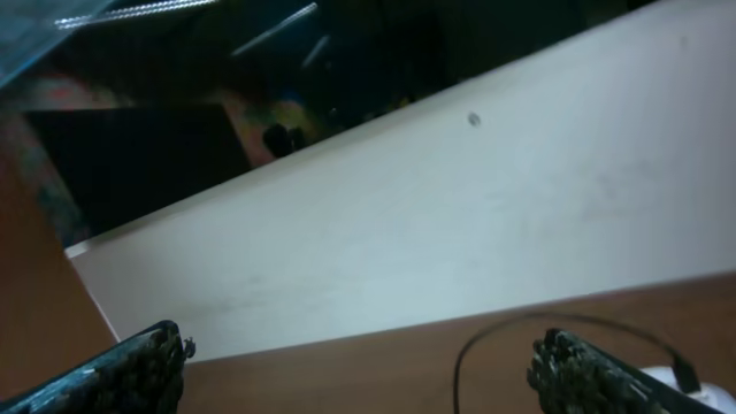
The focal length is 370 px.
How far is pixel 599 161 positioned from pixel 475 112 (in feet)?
0.63

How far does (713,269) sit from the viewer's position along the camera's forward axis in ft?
1.76

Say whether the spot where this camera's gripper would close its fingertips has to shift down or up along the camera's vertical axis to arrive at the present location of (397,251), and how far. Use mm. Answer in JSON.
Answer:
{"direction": "down", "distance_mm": 47}

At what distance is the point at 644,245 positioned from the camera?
556mm

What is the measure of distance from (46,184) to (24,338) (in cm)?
40.4

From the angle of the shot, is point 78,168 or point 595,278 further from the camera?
point 78,168

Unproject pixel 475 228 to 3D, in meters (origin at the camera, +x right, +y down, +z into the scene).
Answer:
(0.185, 0.036, 0.626)

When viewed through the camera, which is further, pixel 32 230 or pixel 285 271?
pixel 32 230

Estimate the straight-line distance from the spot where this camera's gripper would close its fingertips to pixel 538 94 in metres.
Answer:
0.55

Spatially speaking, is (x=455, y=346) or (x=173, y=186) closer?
(x=455, y=346)

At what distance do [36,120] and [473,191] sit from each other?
42.67 inches

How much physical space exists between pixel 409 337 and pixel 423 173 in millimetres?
298

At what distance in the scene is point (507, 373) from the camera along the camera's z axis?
1.639ft

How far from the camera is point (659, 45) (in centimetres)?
48.1

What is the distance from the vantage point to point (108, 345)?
38.32 inches

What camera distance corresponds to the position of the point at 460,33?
564 mm

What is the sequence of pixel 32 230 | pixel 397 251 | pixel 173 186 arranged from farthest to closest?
pixel 32 230 > pixel 173 186 > pixel 397 251

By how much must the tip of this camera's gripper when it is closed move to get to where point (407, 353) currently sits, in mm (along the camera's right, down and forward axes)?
(72, 214, 537)

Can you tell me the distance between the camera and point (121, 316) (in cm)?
98.1

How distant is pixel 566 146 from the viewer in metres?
0.55

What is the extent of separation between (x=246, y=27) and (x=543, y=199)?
60.8cm

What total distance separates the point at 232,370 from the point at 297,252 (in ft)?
1.05

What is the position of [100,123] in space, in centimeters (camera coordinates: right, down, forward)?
(-62.9, -19.7, 88.0)

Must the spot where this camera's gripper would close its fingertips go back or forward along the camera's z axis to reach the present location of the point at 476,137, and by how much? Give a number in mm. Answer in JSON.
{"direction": "forward", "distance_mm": 489}

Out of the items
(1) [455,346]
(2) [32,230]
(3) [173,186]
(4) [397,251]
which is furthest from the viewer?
(2) [32,230]

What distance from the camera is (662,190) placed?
1.734ft

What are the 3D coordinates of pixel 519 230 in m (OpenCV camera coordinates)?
(0.250, 0.039, 0.605)
